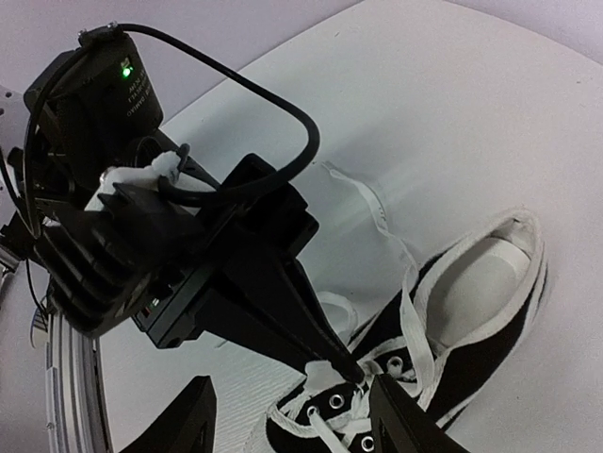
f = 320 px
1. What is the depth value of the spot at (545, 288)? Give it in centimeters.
17.6 centimeters
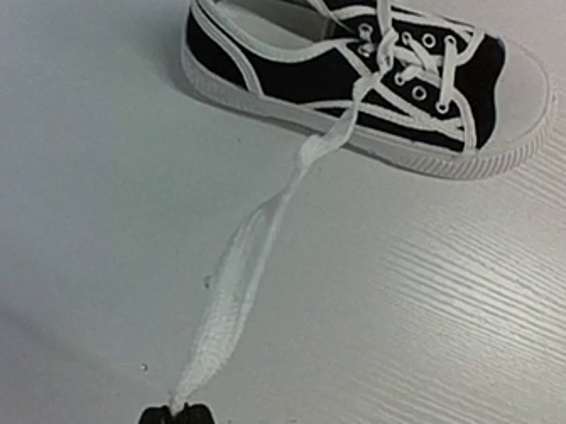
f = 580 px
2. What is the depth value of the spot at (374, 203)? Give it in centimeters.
36.6 centimeters
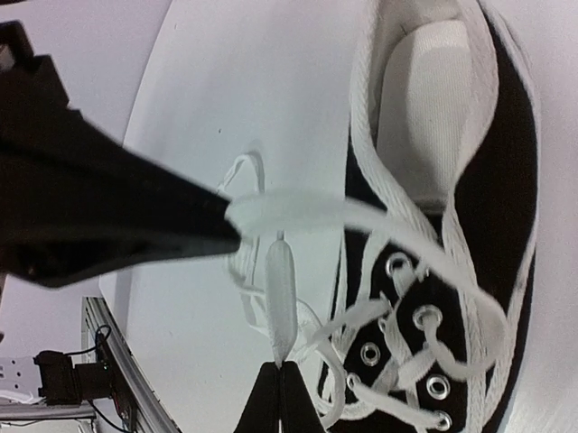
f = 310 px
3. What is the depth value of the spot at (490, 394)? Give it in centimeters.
7.2 centimeters
